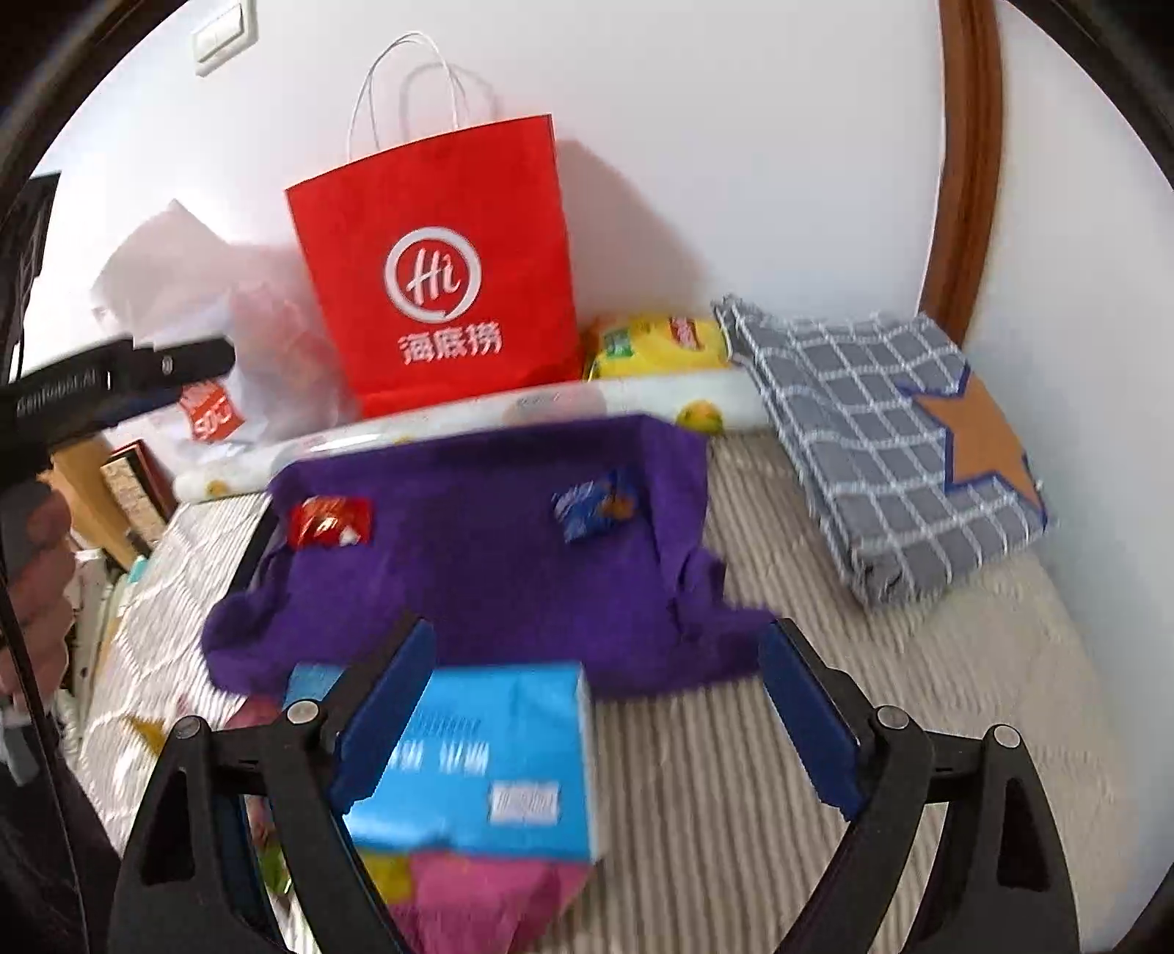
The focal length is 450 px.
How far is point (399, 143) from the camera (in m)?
0.30
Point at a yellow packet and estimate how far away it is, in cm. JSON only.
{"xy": [654, 346], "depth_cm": 41.2}
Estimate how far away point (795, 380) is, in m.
0.31
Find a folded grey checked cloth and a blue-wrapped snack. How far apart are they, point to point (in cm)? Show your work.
Folded grey checked cloth: at (881, 441), depth ≈ 31.2 cm
Blue-wrapped snack: at (595, 507), depth ≈ 30.5 cm
Offset in the image plane ≈ 23.7 cm
Depth offset = 31.2 - 30.5 = 0.7 cm
Total distance = sqrt(offset in the image plane^2 + depth offset^2) = sqrt(23.7^2 + 0.7^2) = 23.7 cm
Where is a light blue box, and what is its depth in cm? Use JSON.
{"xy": [485, 756], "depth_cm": 15.4}
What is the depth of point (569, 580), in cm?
28.0
